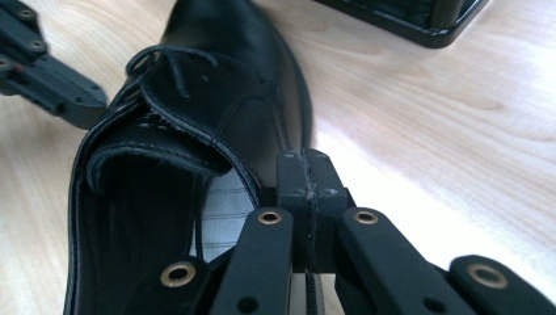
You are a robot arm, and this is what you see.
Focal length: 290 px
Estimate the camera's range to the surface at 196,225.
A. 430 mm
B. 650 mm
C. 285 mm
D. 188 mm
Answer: D. 188 mm
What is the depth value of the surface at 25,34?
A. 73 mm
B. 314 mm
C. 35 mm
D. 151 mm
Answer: D. 151 mm
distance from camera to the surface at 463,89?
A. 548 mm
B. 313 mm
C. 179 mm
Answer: C. 179 mm
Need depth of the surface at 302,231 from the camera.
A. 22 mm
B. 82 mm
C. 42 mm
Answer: B. 82 mm
